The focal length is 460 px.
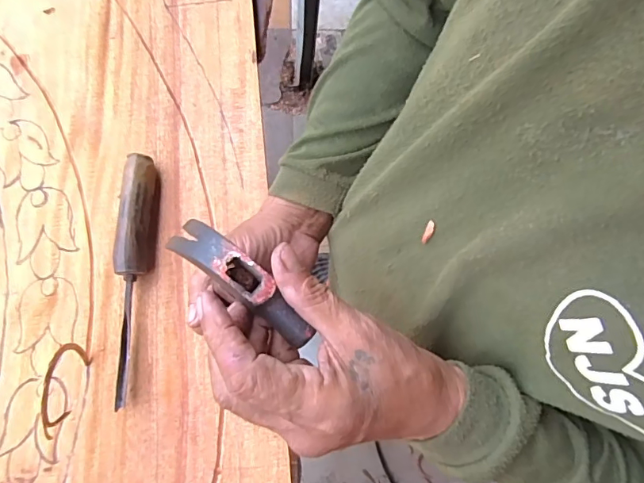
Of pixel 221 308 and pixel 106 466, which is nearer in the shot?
pixel 221 308

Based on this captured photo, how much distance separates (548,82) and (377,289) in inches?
7.20

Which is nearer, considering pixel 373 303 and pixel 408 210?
pixel 408 210

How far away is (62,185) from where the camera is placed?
1.530 ft

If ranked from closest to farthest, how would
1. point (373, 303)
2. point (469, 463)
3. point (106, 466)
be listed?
1. point (469, 463)
2. point (373, 303)
3. point (106, 466)

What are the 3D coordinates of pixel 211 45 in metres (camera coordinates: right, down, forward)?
(-0.129, -0.228, 0.523)

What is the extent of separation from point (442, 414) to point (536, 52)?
0.191 metres

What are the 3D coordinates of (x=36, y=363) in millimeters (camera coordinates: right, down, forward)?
(-274, 117, 416)

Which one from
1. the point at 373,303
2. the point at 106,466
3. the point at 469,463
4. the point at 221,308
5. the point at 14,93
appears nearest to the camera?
the point at 221,308

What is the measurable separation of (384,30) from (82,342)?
39.3 cm

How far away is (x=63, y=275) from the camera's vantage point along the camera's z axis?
44.0 centimetres

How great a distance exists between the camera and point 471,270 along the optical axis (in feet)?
0.901

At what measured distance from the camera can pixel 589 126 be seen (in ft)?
0.678

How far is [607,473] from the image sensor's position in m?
0.293

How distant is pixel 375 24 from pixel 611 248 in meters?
0.264

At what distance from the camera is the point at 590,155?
0.693ft

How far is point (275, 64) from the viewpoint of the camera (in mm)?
1611

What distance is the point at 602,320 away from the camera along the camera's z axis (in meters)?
0.216

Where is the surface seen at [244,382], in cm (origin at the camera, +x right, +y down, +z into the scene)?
(-3.7, 6.8, 21.7)

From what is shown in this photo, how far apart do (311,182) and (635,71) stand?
0.253m

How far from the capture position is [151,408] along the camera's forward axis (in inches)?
16.24

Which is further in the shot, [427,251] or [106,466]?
[106,466]

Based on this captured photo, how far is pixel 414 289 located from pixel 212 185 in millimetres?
254
